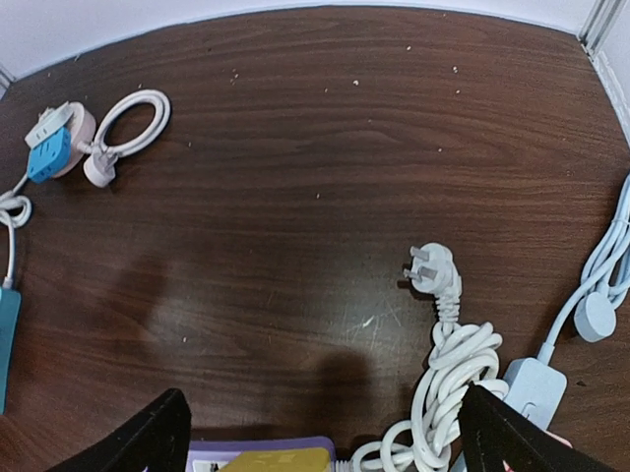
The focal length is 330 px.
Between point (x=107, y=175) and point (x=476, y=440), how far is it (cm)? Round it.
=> They're about 37 centimeters apart.
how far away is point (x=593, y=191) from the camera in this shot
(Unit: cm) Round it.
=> Maybe 25 centimeters.
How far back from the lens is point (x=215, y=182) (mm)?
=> Its depth is about 296 millimeters.
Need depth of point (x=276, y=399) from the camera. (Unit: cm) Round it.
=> Maybe 23 centimeters.
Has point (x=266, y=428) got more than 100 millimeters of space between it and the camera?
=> Yes.
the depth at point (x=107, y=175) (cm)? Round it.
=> The depth is 30 centimeters.
